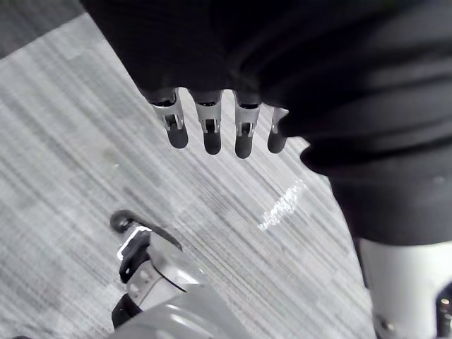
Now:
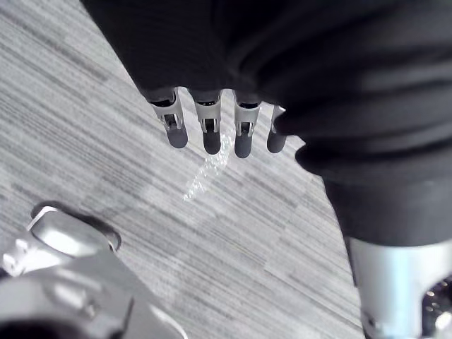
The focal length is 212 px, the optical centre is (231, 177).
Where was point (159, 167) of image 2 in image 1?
[246, 198]
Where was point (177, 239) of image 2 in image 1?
[249, 264]
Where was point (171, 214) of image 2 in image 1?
[248, 241]
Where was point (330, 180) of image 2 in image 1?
on the gripper
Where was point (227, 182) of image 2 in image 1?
[296, 221]
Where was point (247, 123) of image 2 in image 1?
on the gripper
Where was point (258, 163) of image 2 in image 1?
[323, 210]
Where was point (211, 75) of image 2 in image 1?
on the gripper
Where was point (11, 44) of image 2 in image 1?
hidden
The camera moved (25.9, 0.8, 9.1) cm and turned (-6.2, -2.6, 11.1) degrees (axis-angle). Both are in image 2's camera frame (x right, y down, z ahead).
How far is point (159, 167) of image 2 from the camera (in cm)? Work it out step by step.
In image 1: (246, 198)
Lens distortion: small
With the camera's turn undone = (246, 198) rotated by (6.2, 2.6, -11.1) degrees = (257, 171)
Disparity in x = 257 - 159 = 98 px
Pixels from centre = 257 - 231 = 26 px
Depth = (focal length * move right - pixels from centre * move ahead) / disparity = (212 * 25.9 - 26 * 9.1) / 98 = (5490.8 - 236.6) / 98 = 5254.2 / 98 = 53.6 cm
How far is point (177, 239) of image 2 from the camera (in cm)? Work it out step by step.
In image 1: (249, 264)
Lens distortion: small
With the camera's turn undone = (249, 264) rotated by (6.2, 2.6, -11.1) degrees = (272, 233)
Disparity in x = 272 - 177 = 95 px
Pixels from centre = 272 - 231 = 41 px
Depth = (focal length * move right - pixels from centre * move ahead) / disparity = (212 * 25.9 - 41 * 9.1) / 95 = (5490.8 - 373.1) / 95 = 5117.7 / 95 = 53.9 cm
